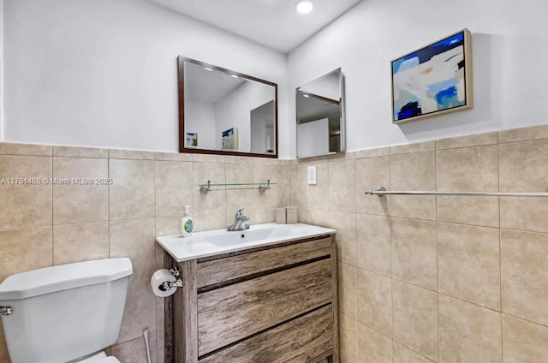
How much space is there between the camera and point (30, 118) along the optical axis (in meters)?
1.19

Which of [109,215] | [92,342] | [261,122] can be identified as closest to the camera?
[92,342]

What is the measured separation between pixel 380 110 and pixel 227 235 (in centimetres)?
121

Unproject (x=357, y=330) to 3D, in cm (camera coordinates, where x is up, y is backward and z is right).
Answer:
(-92, -154, 52)

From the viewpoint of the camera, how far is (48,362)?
1.01 metres

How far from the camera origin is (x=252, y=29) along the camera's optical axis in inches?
70.9

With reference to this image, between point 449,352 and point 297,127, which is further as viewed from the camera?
point 297,127

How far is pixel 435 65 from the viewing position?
117 centimetres

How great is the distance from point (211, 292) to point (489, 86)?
1.49m

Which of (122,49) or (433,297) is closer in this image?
(433,297)

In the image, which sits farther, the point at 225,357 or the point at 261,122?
the point at 261,122

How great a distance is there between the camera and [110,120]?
1380mm

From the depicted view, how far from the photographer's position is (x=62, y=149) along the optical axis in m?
1.25

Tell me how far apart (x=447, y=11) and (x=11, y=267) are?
233 centimetres

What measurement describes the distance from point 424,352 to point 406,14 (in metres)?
1.75

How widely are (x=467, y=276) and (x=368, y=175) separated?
67cm

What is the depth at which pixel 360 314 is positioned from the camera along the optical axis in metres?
1.52

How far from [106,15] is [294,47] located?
4.25ft

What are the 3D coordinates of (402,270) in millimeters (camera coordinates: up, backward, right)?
(-476, -1321, 686)

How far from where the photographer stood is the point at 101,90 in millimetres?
1359

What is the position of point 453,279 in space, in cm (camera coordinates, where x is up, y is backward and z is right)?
(-45, -114, 82)

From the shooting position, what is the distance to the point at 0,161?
44.3 inches

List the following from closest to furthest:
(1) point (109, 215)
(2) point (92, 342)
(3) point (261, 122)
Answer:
1. (2) point (92, 342)
2. (1) point (109, 215)
3. (3) point (261, 122)
